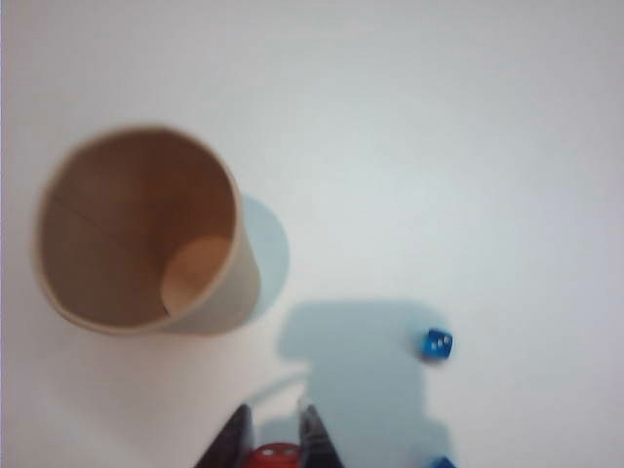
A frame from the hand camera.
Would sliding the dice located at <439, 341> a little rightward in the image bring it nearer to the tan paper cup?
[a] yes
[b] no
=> b
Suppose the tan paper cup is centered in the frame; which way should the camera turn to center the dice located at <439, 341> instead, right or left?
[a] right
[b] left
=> a
